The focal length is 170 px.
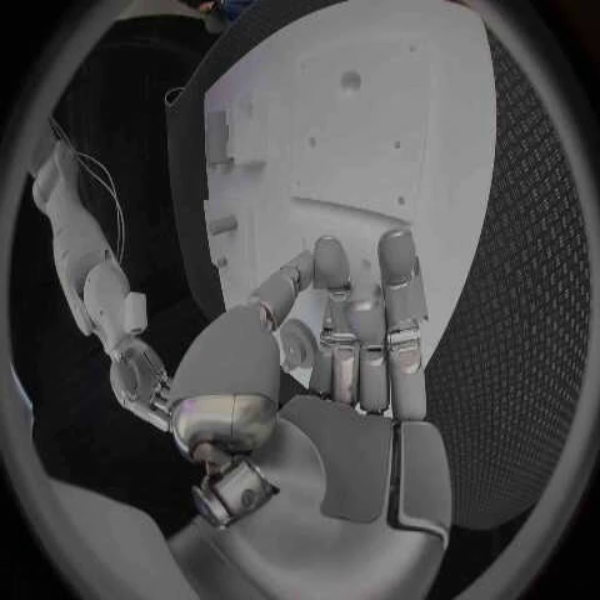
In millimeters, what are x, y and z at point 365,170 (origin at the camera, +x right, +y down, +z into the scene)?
(44, -74, 103)

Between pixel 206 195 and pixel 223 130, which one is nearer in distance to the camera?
pixel 223 130

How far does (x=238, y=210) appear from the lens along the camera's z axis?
20.1 centimetres

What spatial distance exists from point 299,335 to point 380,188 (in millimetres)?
149

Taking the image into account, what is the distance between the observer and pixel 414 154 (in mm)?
80

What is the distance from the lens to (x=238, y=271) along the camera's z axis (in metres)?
0.248

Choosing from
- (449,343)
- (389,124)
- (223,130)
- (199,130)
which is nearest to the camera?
(389,124)

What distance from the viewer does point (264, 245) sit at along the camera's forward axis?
204 millimetres

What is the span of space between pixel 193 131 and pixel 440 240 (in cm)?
42.1

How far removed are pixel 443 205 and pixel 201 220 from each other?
1.328 feet

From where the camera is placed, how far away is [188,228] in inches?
15.86

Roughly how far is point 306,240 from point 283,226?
0.034 metres

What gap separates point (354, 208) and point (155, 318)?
5.647 feet

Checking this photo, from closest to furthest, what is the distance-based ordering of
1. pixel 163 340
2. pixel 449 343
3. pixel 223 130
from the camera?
pixel 449 343
pixel 223 130
pixel 163 340

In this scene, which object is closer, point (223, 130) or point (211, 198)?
point (223, 130)

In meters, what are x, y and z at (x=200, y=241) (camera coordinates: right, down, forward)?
(-0.252, -0.114, 0.363)

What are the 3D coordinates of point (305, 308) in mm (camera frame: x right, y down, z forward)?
(3, 7, 193)

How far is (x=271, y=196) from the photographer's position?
17.2 cm

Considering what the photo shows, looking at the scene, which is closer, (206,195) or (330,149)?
(330,149)

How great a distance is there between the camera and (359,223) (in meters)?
0.124

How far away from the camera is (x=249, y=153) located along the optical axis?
0.143 meters

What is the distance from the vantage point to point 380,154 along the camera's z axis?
92 mm

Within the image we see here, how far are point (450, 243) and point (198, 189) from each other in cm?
40.9
